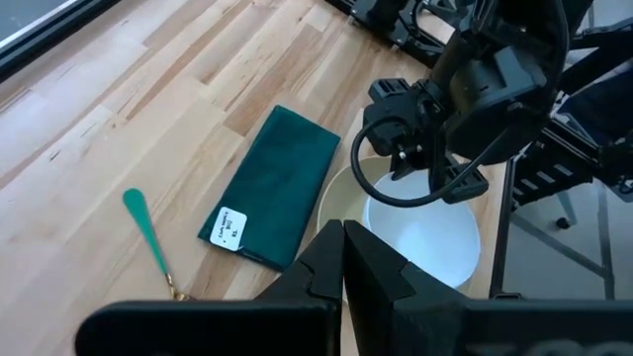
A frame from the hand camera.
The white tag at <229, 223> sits 39.7 cm from the camera.
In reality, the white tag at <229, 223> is 3.3 cm wide.
